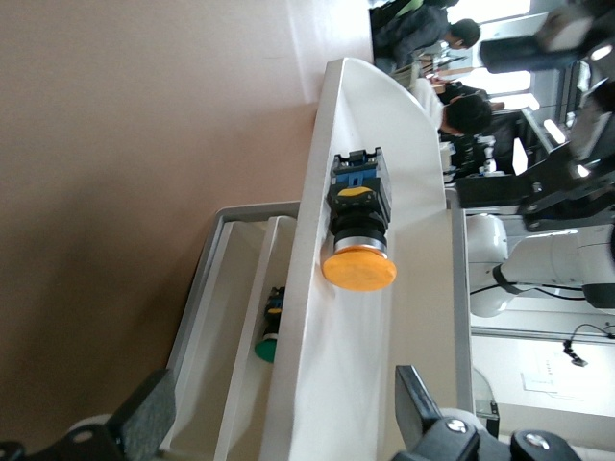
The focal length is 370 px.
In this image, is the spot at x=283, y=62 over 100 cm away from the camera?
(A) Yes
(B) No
(B)
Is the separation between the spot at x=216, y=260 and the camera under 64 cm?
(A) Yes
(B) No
(A)
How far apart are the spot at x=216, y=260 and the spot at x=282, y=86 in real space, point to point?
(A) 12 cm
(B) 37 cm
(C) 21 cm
(B)
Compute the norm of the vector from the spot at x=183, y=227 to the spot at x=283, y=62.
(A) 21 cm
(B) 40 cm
(B)
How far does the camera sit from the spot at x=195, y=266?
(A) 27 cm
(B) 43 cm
(B)
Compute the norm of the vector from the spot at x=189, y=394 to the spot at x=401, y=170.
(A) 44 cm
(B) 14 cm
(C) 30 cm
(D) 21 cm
(C)
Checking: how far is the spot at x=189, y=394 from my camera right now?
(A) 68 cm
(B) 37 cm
(B)
